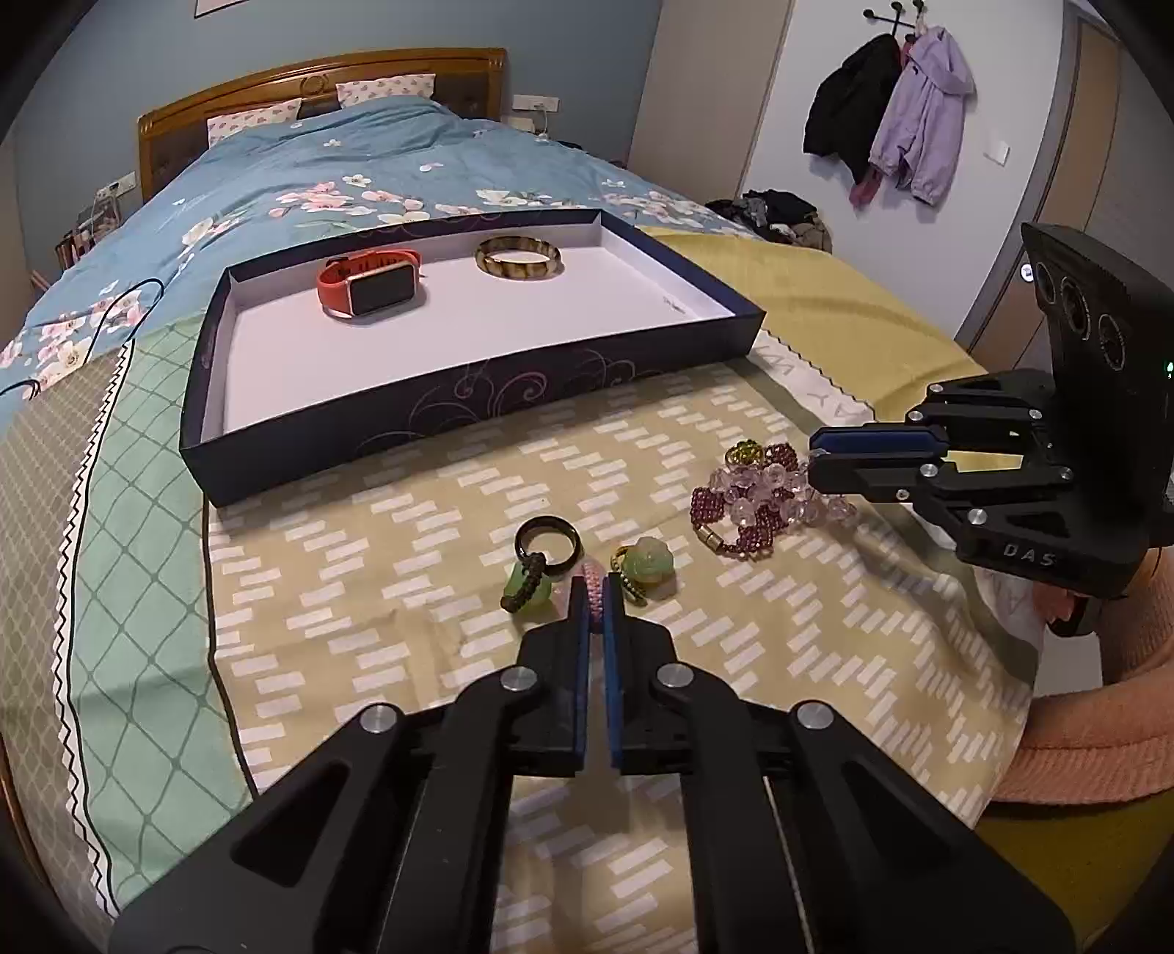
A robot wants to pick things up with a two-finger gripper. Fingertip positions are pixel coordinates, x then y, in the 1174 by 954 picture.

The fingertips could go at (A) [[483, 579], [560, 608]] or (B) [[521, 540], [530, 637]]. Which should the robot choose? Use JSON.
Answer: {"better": "A", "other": "slips"}

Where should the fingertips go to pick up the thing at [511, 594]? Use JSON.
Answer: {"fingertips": [[473, 570], [577, 601]]}

